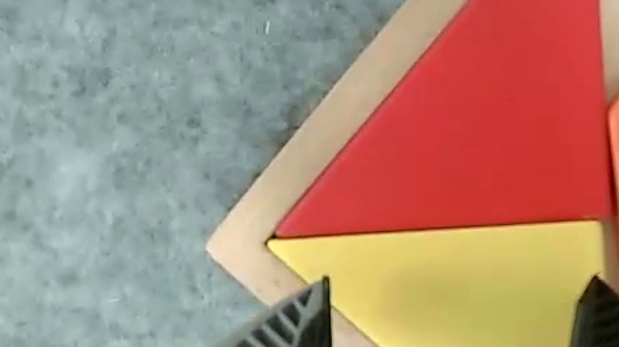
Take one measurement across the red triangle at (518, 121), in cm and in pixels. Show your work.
True size ≈ 4.6 cm
Edge pixels: (430, 47), (610, 199)
Apparent size = √((610 - 430)² + (199 - 47)²) = 236 px
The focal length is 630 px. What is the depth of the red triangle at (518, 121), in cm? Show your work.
Distance from the camera = focal length × true size / apparent size = 630 × 4.6 / 236 = 12.3 cm
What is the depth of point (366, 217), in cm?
12.9
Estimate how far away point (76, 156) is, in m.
0.146
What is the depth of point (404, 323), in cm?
13.0
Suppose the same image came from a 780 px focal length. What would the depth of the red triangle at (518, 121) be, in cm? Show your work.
Distance from the camera = focal length × true size / apparent size = 780 × 4.6 / 236 = 15.2 cm
